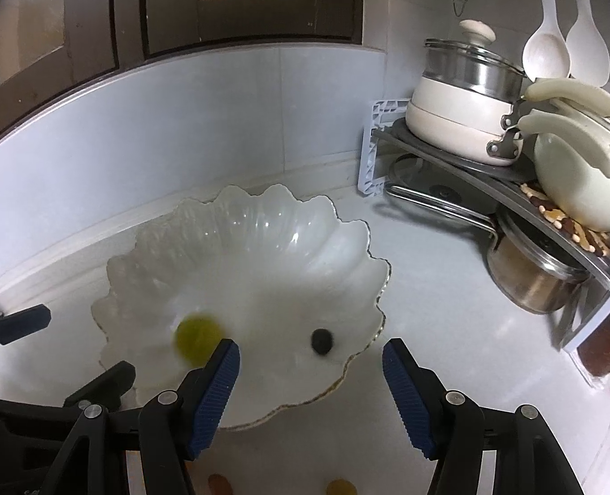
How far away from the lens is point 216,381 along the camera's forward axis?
84 millimetres

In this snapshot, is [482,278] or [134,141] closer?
[134,141]

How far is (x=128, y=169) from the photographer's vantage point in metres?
0.306

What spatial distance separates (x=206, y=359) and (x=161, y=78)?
32.5cm

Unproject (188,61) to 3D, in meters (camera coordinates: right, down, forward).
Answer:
(-0.143, -0.232, 0.262)

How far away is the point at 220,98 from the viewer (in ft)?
1.028

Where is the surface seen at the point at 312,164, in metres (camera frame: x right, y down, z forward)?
(0.012, -0.137, 0.442)

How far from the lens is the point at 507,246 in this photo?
0.276 m

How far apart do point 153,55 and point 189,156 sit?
17.2 cm

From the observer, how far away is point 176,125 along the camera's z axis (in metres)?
0.306

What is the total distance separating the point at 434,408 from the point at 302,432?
167mm

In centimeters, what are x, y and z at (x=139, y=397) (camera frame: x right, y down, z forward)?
(-11.9, 10.4, 14.9)

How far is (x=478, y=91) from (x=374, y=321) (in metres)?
0.286

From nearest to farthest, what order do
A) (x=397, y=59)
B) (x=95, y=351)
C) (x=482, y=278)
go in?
(x=95, y=351) → (x=482, y=278) → (x=397, y=59)

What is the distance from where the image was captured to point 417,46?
0.369m

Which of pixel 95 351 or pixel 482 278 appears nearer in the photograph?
pixel 95 351

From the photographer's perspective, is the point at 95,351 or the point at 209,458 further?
the point at 95,351

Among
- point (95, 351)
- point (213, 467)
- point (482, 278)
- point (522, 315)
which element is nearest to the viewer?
point (213, 467)

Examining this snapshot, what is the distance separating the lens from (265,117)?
0.360 metres

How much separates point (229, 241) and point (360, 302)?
0.594ft

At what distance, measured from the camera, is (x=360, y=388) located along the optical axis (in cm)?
22.0

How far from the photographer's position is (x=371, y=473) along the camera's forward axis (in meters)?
0.159

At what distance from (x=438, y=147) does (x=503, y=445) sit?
0.328 metres
